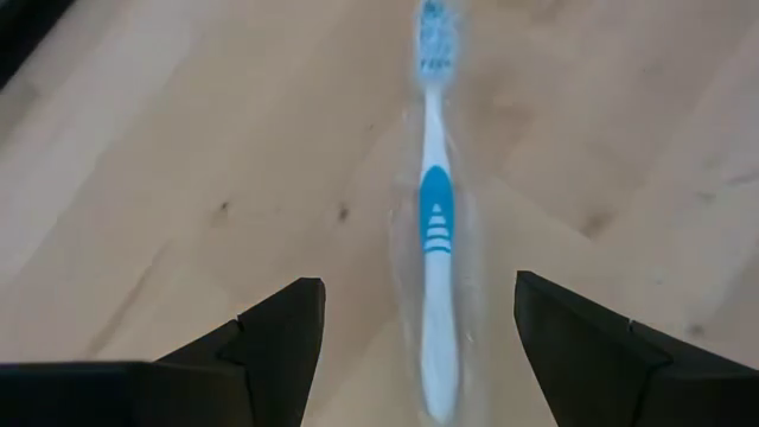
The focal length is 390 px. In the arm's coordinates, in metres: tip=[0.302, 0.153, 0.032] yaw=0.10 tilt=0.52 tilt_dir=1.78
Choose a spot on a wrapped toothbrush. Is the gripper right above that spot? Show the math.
Wrapped toothbrush: at (433, 237)
Where the gripper would land: (415, 283)
Offset right in the image ≈ 0.007 m
Offset up in the image ≈ 0.016 m
Image right, in the arm's axes = (cos(yaw), sin(yaw)) = (cos(0.10), sin(0.10)) = (0.995, 0.100)
Image up, in the arm's axes = (-sin(yaw), cos(yaw)) = (-0.100, 0.995)
Move = offset right * image right + offset up * image up = 0.007 * (0.995, 0.100) + 0.016 * (-0.100, 0.995) = (0.005, 0.017) m
New position = tip + move = (0.302, 0.153) + (0.005, 0.017) = (0.307, 0.170) m
Length of the move = sqrt(0.005^2 + 0.017^2) = 0.018 m
Lined up (within 0.02 m)? 0.018 < 0.02, so yes
